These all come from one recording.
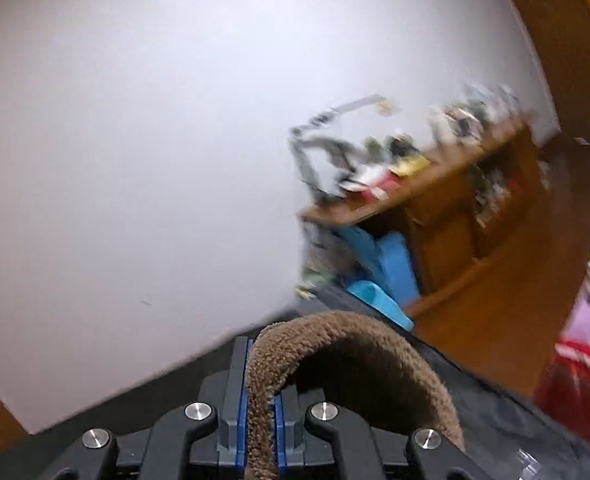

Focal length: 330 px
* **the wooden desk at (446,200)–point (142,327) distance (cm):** 176
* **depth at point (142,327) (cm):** 165
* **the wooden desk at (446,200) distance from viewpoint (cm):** 161
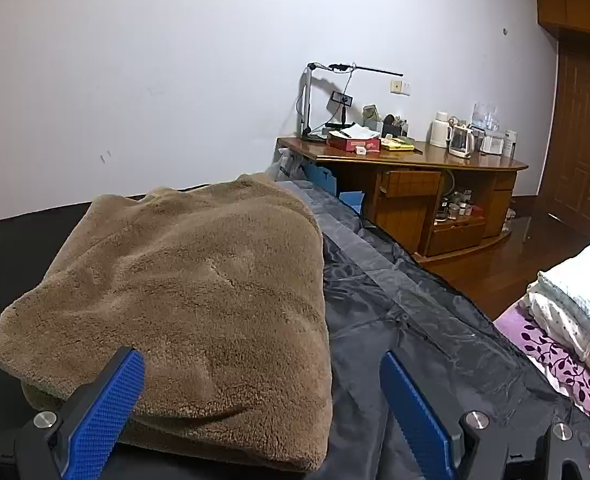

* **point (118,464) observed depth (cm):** 17
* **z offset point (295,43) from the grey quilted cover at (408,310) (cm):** 128
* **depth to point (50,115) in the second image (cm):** 125
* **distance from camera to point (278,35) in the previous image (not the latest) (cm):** 172
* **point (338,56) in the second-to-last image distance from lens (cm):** 184
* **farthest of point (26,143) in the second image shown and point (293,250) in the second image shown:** point (26,143) in the second image shown
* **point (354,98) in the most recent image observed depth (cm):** 191
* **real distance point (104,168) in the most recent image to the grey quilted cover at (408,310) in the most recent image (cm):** 166
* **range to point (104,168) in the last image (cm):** 151
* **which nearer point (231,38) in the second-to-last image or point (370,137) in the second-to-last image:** point (231,38) in the second-to-last image
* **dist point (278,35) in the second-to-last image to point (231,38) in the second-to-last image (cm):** 29
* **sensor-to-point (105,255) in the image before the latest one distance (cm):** 155
